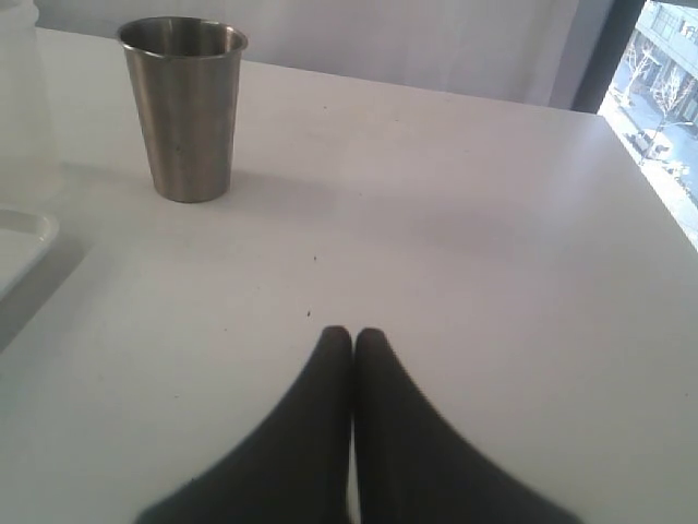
the depth at pixel column 495, row 407 in centimeters? Just the number. 31.6
I want to know how far pixel column 672, row 477 is from the camera. Measure in centimeters. Just the number. 29.2
How much distance lies between pixel column 585, row 371 and pixel column 118, row 489, point to point in centimeters? Just the number. 27.7
Tell me how far into the scene pixel column 113, row 20 sits, measured from the camera. Measure in centimeters. Just the number. 76.0
How far into the scene is pixel column 585, row 371, counting from the camera in centimeters? Just the number. 34.7
Tell me the distance from the camera to pixel column 26, row 111. Measure in centimeters. Just the number. 39.9
So is pixel column 182, row 485 further from the camera than 50 centimetres, would you say? True or false? False
At what distance from the camera does pixel column 118, row 489 appear in centimeters? Just the number. 25.3
